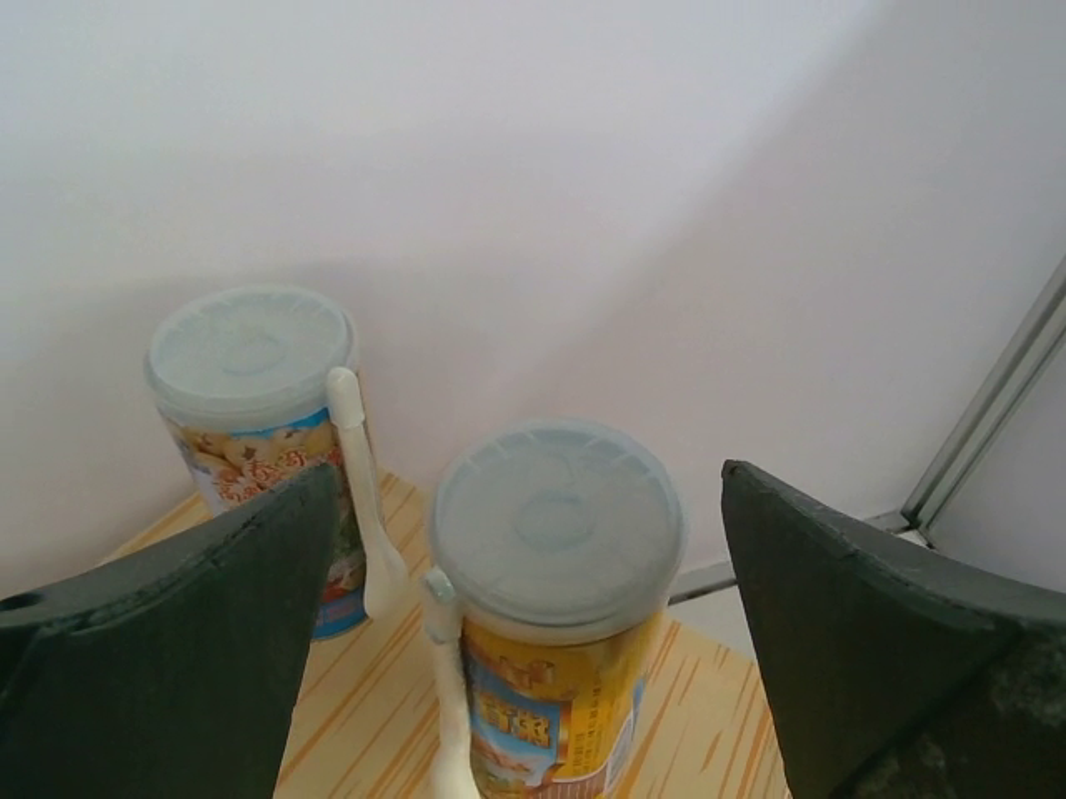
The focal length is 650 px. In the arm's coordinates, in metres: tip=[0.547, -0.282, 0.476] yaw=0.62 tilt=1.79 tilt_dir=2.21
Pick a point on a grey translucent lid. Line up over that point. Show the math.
Grey translucent lid: pixel (557, 520)
Where the gripper would land: (524, 522)
Offset right in the picture ≈ 0.008 m
Offset up in the picture ≈ 0.001 m
Picture right, in the arm's axes = (cos(yaw), sin(yaw)) = (cos(0.62), sin(0.62)) = (0.814, 0.581)
Picture up, in the arm's axes = (-sin(yaw), cos(yaw)) = (-0.581, 0.814)
Move = offset right × picture right + offset up × picture up = 0.008 × (0.814, 0.581) + 0.001 × (-0.581, 0.814) = (0.006, 0.005) m
Goal = tip + move = (0.547, -0.282) + (0.006, 0.005) = (0.553, -0.277) m
Length of the move = √(0.006² + 0.005²) = 0.008 m
Lined up already (within 0.02 m)? 0.008 < 0.02, so yes
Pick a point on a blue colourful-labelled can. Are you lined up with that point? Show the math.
Blue colourful-labelled can: pixel (242, 465)
Where the gripper would land: (524, 522)
Offset right in the picture ≈ -0.088 m
Offset up in the picture ≈ 0.042 m
Picture right, in the arm's axes = (cos(yaw), sin(yaw)) = (cos(0.62), sin(0.62)) = (0.814, 0.581)
Picture up, in the arm's axes = (-sin(yaw), cos(yaw)) = (-0.581, 0.814)
Move = offset right × picture right + offset up × picture up = -0.088 × (0.814, 0.581) + 0.042 × (-0.581, 0.814) = (-0.096, -0.017) m
Goal = tip + move = (0.547, -0.282) + (-0.096, -0.017) = (0.451, -0.299) m
Length of the move = √((-0.096)² + (-0.017)²) = 0.097 m
Lined up (within 0.02 m)? 0.097 ≥ 0.02, so no
